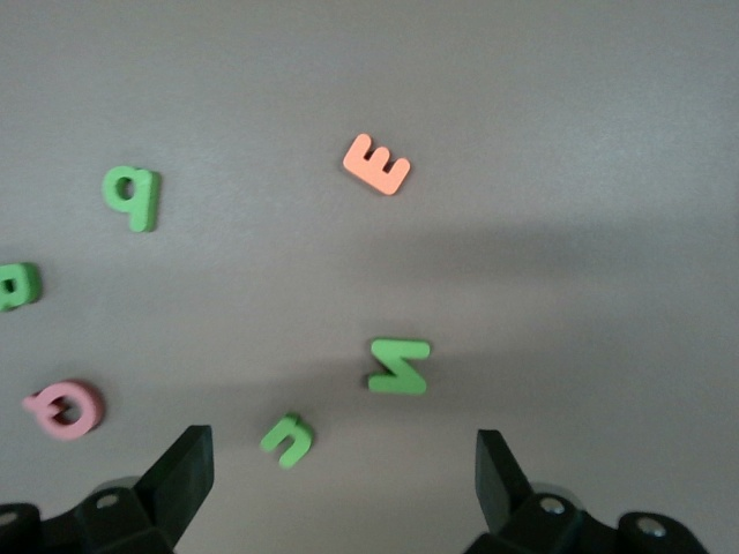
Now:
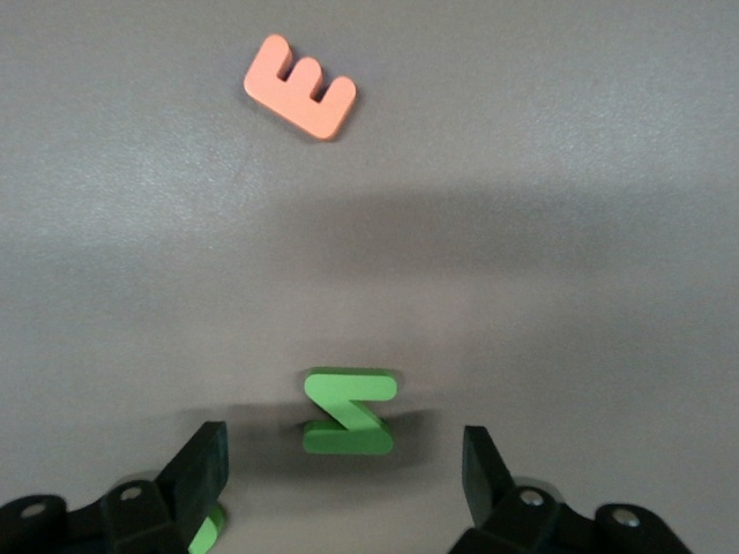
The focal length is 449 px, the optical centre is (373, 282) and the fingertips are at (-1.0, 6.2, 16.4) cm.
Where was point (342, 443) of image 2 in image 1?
[393, 385]
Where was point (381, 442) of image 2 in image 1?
[419, 386]
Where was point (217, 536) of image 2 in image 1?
[309, 446]
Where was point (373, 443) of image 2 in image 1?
[414, 386]
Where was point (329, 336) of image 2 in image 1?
[386, 317]
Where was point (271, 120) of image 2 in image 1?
[357, 181]
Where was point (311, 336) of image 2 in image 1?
[375, 316]
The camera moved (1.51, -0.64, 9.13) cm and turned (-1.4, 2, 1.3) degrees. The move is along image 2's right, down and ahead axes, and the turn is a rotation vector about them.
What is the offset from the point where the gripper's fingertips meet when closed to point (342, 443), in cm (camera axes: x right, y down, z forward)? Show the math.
In image 1: (393, 385)
Lens distortion: small
Without the rotation = (393, 385) rotated by (1.4, -2, -1.3) degrees = (379, 373)
Parallax in y = 373 - 443 = -70 px
Pixels from centre = 373 - 282 = 91 px
Depth = (focal length × move down - pixels from centre × move ahead) / parallax = (449 × (-0.64) - 91 × 9.13) / (-70) = (-287.36 - 830.83) / (-70) = -1118.19 / (-70) = 16.0 cm
Right of the camera = (x - centre x) × depth / focal length = (342 - 373) × 16.0 / 449 = -1.1 cm
Down from the camera = (y - centre y) × depth / focal length = (443 - 282) × 16.0 / 449 = 5.7 cm
Offset = (right, down, depth) - fingertips = (-1.1, 5.7, 16.0) - (-1.0, 6.2, 16.4) = (-0.1, -0.5, -0.4) cm
Would the fingertips close on that exact spot? yes
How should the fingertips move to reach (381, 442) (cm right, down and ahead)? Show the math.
In image 1: (419, 386)
Lens distortion: small
Without the rotation = (419, 386) rotated by (1.4, -2, -1.3) degrees = (405, 373)
Parallax in y = 373 - 442 = -69 px
Pixels from centre = 373 - 282 = 91 px
Depth = (focal length × move down - pixels from centre × move ahead) / parallax = (449 × (-0.64) - 91 × 9.13) / (-69) = (-287.36 - 830.83) / (-69) = -1118.19 / (-69) = 16.2 cm
Right of the camera = (x - centre x) × depth / focal length = (381 - 373) × 16.2 / 449 = 0.3 cm
Down from the camera = (y - centre y) × depth / focal length = (442 - 282) × 16.2 / 449 = 5.8 cm
Offset = (right, down, depth) - fingertips = (0.3, 5.8, 16.2) - (-1.0, 6.2, 16.4) = (1.3, -0.4, -0.2) cm
Would the fingertips close on that exact spot? yes
